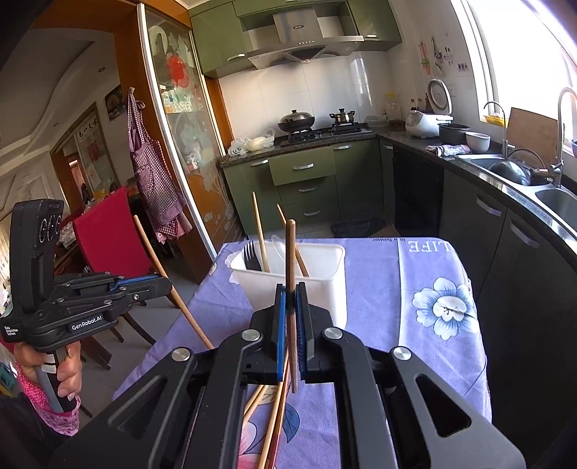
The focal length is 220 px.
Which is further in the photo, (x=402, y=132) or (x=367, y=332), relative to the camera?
(x=402, y=132)

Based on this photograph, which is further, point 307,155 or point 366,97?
point 366,97

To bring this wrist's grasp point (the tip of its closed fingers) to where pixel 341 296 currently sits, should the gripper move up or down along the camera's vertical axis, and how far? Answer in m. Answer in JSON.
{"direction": "down", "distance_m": 0.038}

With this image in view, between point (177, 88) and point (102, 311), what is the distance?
5.225 feet

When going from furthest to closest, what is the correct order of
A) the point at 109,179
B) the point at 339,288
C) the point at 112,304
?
the point at 109,179 → the point at 339,288 → the point at 112,304

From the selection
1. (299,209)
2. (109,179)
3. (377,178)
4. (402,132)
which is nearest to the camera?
(402,132)

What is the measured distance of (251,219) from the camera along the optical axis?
1956 mm

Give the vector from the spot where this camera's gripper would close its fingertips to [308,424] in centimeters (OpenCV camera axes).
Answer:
(2.7, 20.8, 8.5)

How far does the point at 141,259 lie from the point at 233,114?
1.60 m

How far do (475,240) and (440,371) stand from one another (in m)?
0.65

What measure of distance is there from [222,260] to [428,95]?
168.6cm

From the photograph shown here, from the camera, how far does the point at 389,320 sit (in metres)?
0.32

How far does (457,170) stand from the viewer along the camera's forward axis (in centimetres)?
63.8

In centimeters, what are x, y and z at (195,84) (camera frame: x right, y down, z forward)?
(-72.7, -122.6, 135.4)

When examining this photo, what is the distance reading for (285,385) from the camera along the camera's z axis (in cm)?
27.2

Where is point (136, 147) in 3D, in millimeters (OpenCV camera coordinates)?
(-889, -541, 1018)

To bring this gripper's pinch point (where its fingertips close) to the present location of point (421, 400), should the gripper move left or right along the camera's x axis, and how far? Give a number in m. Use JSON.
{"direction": "right", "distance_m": 0.038}

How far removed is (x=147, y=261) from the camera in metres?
1.26

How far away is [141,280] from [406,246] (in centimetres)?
51.2

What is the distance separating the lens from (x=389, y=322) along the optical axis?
1.053 ft

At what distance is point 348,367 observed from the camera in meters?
0.06

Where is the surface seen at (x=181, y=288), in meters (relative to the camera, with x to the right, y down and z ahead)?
(-0.895, 0.425, 1.720)

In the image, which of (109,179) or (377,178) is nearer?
(377,178)

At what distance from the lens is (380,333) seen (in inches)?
12.24

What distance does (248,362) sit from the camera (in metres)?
0.07

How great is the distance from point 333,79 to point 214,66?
1.11 meters

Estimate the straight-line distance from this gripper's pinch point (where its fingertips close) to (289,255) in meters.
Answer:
0.03
